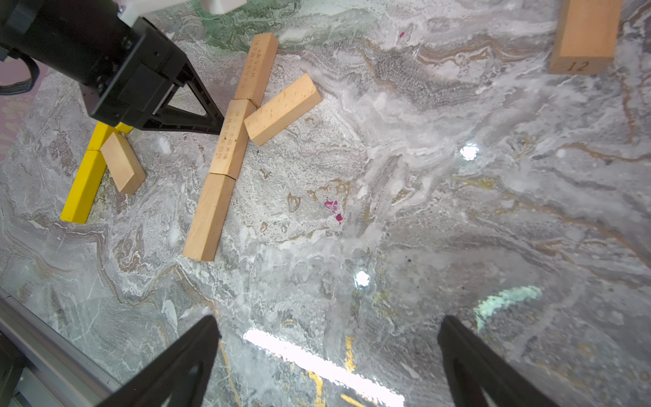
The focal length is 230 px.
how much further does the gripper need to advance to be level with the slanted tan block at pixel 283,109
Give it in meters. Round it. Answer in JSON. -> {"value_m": 0.16}
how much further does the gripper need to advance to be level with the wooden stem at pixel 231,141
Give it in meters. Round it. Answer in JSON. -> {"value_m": 0.16}
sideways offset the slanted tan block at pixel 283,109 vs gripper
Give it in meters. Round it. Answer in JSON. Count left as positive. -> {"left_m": 0.04}
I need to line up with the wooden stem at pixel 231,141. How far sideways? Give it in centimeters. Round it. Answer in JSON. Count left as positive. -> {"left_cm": 9}
